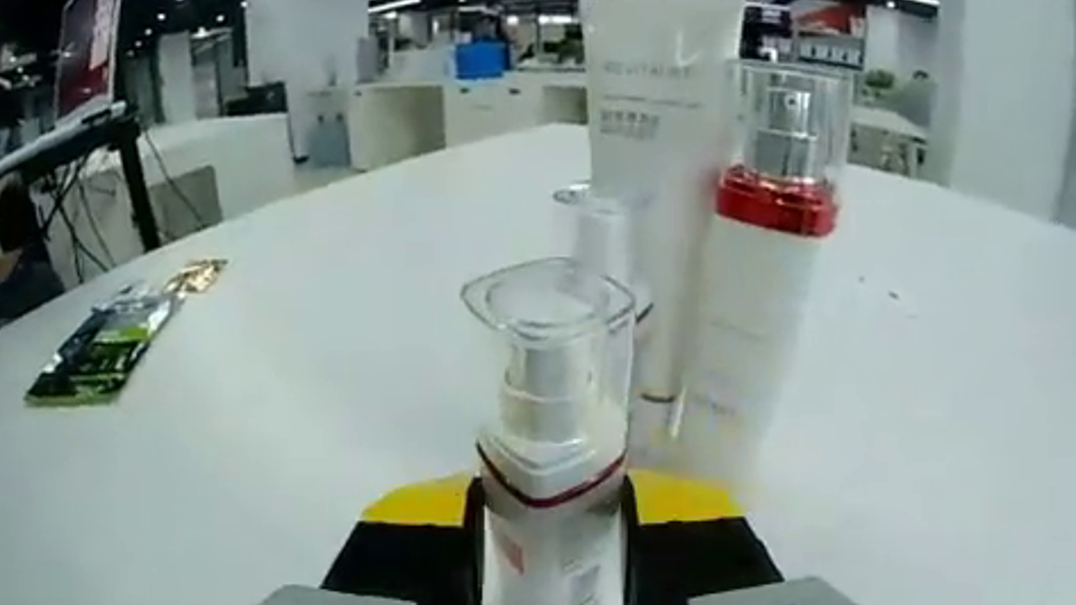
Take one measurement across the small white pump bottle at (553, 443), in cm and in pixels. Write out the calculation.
Real size ≈ 3.3 cm
Opposite edges: (478, 450), (626, 437)
Apparent size = √((626 − 478)² + (450 − 437)²) = 149 px
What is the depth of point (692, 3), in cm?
13.2
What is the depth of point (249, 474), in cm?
18.2
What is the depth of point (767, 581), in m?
0.061
